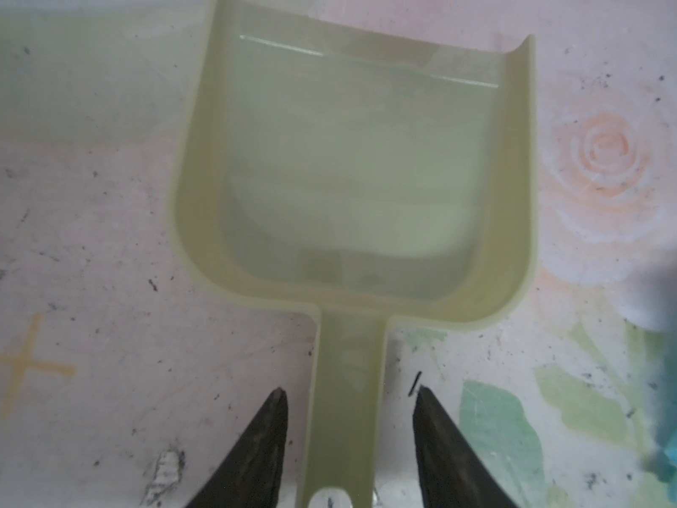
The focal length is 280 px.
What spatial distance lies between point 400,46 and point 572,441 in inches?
6.66

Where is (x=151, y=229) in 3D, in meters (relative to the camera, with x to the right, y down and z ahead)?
(-0.069, -0.009, 0.109)

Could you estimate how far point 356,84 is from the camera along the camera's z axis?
119mm

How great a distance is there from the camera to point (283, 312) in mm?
109

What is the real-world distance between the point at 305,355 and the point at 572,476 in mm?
115

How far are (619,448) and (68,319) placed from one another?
0.705 ft

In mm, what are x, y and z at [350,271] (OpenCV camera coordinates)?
(5, 6, 112)

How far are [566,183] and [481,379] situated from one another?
89mm

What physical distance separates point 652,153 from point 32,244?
25.9cm

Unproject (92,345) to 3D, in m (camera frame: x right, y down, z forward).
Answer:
(-0.085, 0.030, 0.104)

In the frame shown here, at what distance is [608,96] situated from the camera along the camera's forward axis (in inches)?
4.98

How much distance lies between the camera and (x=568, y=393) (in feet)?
0.372

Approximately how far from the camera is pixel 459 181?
118mm

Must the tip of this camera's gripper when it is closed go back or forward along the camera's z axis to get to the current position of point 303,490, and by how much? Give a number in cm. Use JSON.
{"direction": "back", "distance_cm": 1.7}

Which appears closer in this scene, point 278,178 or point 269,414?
point 269,414

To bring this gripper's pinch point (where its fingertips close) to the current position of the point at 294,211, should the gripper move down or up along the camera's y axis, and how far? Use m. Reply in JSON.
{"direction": "up", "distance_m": 0.064}

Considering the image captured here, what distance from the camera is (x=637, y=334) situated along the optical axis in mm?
117

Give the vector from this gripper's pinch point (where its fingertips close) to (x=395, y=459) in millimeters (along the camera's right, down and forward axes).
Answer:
(18, 24, 12)

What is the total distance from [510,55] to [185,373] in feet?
0.604

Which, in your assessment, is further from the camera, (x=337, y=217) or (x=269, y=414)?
(x=337, y=217)

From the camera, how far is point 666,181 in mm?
125

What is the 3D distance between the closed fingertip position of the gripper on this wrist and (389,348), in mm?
26

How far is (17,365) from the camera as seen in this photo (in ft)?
0.336

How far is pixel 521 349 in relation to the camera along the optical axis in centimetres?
11.4
